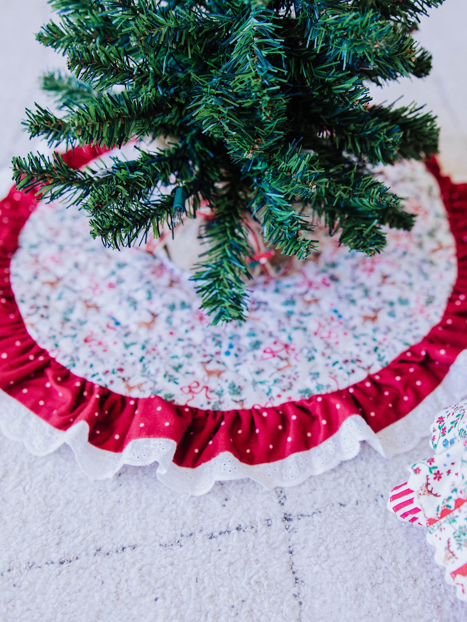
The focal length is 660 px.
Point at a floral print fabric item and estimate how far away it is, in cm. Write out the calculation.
Position in the image: (282, 324)
Edge pixels: (26, 321), (447, 297)
Apparent size = √((447 − 26)² + (321 − 297)²) = 422 px
Physical size ≈ 43.8 cm
Depth = focal length × physical size ÷ apparent size = 660 × 43.8 ÷ 422 = 68.5 cm
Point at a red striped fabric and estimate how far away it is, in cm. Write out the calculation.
Position in the image: (406, 505)
Edge pixels: (393, 487), (421, 526)
Apparent size = √((421 − 393)² + (526 − 487)²) = 48 px
Physical size ≈ 4.0 cm
Depth = focal length × physical size ÷ apparent size = 660 × 4.0 ÷ 48 = 55.0 cm
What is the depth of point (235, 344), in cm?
67.1
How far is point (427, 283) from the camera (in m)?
0.711
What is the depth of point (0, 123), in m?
0.864
